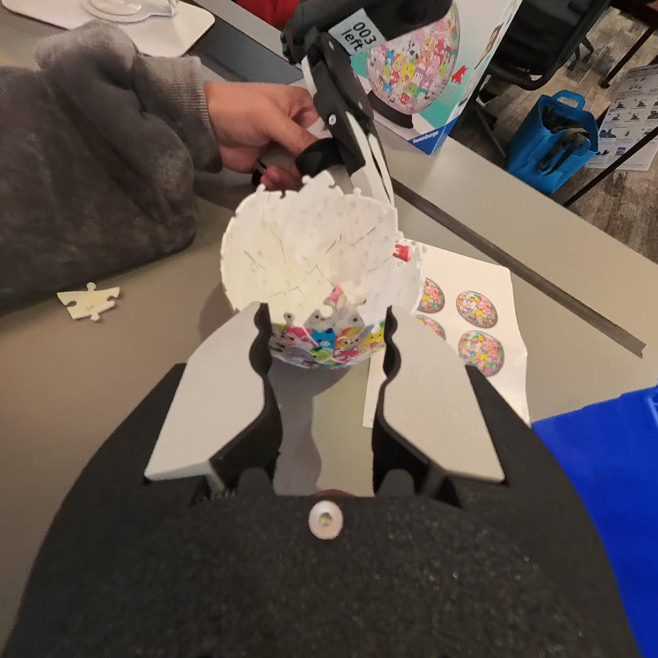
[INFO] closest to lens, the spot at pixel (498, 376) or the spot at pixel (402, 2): spot at pixel (402, 2)
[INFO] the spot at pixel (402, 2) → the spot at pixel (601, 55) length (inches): 184.2
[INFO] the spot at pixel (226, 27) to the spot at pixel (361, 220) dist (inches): 19.5
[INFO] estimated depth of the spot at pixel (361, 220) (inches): 7.8
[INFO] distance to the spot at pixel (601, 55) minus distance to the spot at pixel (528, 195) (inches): 97.6
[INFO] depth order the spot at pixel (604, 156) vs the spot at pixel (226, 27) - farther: spot at pixel (604, 156)
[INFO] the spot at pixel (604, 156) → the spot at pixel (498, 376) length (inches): 84.8
